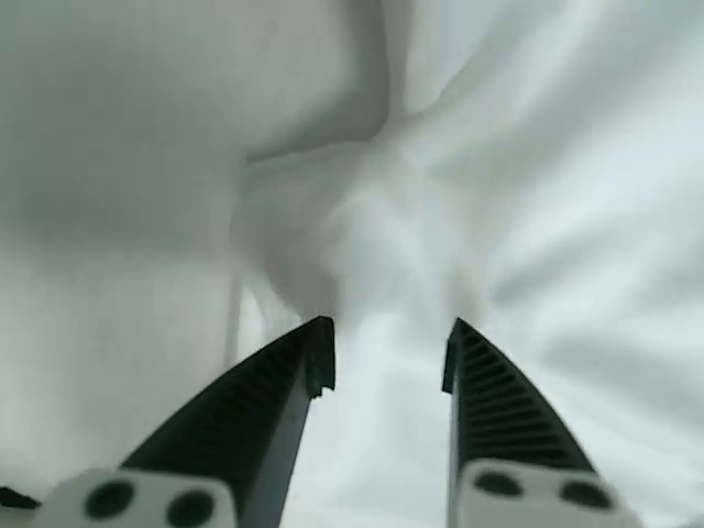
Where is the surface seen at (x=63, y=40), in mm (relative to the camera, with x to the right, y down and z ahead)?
(-68, -52, 120)

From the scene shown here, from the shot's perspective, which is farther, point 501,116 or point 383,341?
point 383,341

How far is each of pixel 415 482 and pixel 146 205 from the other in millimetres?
130

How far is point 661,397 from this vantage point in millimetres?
165

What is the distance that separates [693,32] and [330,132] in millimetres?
92

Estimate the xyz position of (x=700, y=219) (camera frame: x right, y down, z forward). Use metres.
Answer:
(0.099, -0.011, 0.140)

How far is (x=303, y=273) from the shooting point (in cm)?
14.6

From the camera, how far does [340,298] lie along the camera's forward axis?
0.489 ft

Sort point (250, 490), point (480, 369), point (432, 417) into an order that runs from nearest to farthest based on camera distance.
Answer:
1. point (250, 490)
2. point (480, 369)
3. point (432, 417)

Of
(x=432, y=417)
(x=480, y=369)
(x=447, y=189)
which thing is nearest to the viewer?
(x=480, y=369)

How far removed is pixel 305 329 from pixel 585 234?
0.083 meters

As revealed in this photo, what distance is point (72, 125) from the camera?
0.421 ft

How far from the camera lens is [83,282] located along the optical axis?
0.478ft

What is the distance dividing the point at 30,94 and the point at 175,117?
36 millimetres

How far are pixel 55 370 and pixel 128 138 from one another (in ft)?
0.262

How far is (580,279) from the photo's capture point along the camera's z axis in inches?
5.79

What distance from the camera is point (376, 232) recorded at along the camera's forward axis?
0.141 meters

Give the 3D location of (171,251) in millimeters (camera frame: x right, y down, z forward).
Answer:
(-50, -2, 142)

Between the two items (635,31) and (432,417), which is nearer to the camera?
(635,31)

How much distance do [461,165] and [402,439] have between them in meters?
0.095

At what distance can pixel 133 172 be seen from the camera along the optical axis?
0.437ft

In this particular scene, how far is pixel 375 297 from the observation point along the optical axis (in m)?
0.149
